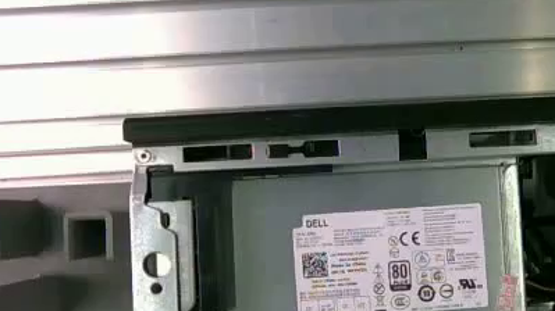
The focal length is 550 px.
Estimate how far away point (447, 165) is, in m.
0.221
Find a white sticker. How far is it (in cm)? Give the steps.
Position in the image: (402, 260)
Opposite edges: (294, 268), (483, 255)
Apparent span = sqrt((483 - 294)^2 + (268 - 255)^2) = 189 px
Actual span: about 7.6 cm
Distance from the camera = focal length * actual span / apparent span = 550 * 7.6 / 189 = 22.1 cm
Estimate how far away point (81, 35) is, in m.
0.379
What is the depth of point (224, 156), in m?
0.213
